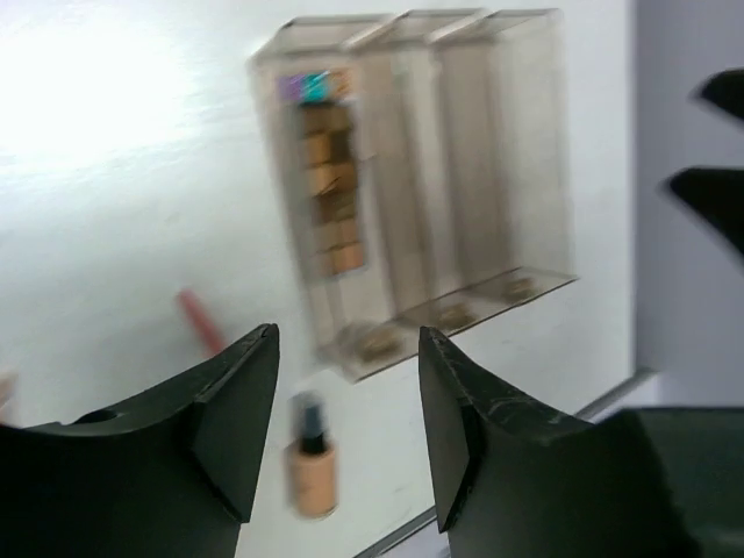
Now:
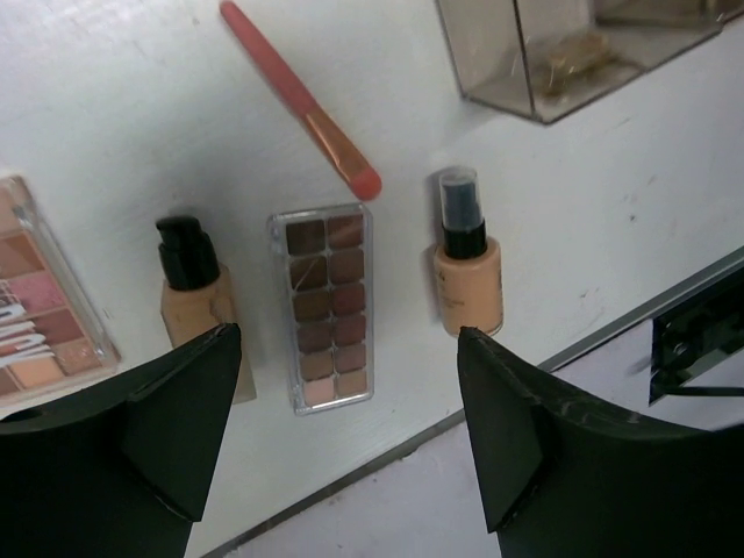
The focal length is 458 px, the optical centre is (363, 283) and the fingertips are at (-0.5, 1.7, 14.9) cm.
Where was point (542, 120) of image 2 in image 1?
[357, 375]
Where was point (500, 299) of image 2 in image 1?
[333, 488]
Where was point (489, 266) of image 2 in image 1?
[326, 463]
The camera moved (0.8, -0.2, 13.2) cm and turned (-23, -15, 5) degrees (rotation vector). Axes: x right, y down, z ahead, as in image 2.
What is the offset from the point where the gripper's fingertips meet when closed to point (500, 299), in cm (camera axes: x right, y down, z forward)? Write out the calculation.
In image 1: (333, 488)
Lens distortion: small
Corrected for the turn = (333, 488) rotated by (23, 15, -5) degrees = (462, 290)
Shift in x = 462 - 500 = -38 px
Pixels from centre = 462 - 363 = 99 px
Depth = (focal length · move right - pixels from centre · move ahead) / shift = (458 · 0.8 - 99 · 13.2) / (-38) = (366.4 - 1306.8) / (-38) = -940.4 / (-38) = 24.7 cm
Right of the camera = (x - centre x) · depth / focal length = (500 - 363) · 24.7 / 458 = 7.4 cm
Down from the camera = (y - centre y) · depth / focal length = (299 - 283) · 24.7 / 458 = 0.9 cm
Offset = (right, down, depth) - fingertips = (7.4, 0.9, 24.7) - (-0.5, 1.7, 14.9) = (7.9, -0.8, 9.8) cm
Between the fingers? no
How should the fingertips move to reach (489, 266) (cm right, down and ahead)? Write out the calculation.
In image 1: (326, 463)
Lens distortion: small
Corrected for the turn = (326, 463) rotated by (23, 15, -5) degrees = (454, 268)
Shift in x = 454 - 489 = -35 px
Pixels from centre = 454 - 363 = 91 px
Depth = (focal length · move right - pixels from centre · move ahead) / shift = (458 · 0.8 - 91 · 13.2) / (-35) = (366.4 - 1201.2) / (-35) = -834.8 / (-35) = 23.9 cm
Right of the camera = (x - centre x) · depth / focal length = (489 - 363) · 23.9 / 458 = 6.6 cm
Down from the camera = (y - centre y) · depth / focal length = (266 - 283) · 23.9 / 458 = -0.9 cm
Offset = (right, down, depth) - fingertips = (6.6, -0.9, 23.9) - (-0.5, 1.7, 14.9) = (7.1, -2.6, 9.0) cm
Between the fingers? no
